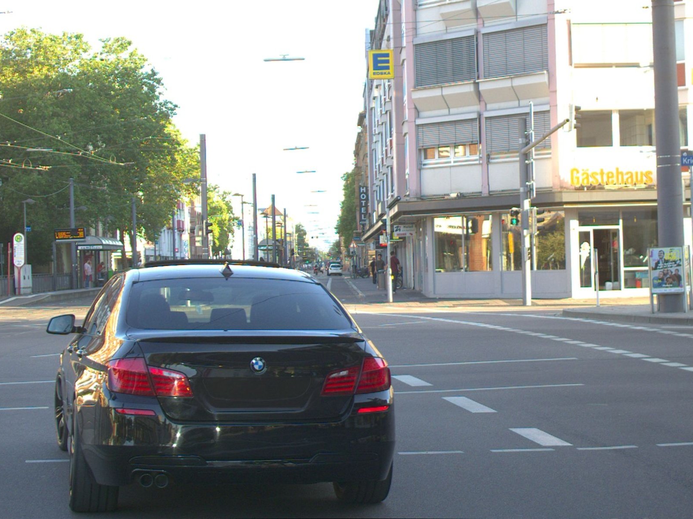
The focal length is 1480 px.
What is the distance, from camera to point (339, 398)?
7709 millimetres

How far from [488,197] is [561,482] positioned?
145 feet

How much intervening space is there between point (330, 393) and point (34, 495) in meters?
2.73

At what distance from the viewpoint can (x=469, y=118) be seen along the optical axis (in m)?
54.8

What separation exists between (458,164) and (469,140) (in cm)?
113

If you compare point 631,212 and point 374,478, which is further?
point 631,212

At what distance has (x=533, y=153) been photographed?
4925cm

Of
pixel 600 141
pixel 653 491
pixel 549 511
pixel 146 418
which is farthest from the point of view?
pixel 600 141

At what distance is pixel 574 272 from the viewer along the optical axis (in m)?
52.7

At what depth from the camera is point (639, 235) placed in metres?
60.0

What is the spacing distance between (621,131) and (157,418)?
5256 centimetres

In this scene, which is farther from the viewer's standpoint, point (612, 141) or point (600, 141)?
point (600, 141)

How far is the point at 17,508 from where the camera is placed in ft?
29.5

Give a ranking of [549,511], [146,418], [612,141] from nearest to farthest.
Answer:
1. [146,418]
2. [549,511]
3. [612,141]

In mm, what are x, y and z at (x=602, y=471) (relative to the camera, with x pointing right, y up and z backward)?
(1794, -1474, -10406)

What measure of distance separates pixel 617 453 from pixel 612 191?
4053cm

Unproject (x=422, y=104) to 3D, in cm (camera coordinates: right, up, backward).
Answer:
(288, 587, -5629)

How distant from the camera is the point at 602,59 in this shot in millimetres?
52084

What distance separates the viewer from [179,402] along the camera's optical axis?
24.9 feet

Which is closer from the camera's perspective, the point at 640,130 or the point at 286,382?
the point at 286,382

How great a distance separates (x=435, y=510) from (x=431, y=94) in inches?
1875

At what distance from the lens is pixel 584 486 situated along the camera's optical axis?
9773 millimetres

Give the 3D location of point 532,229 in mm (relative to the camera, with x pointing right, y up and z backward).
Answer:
(6210, 994, -49388)
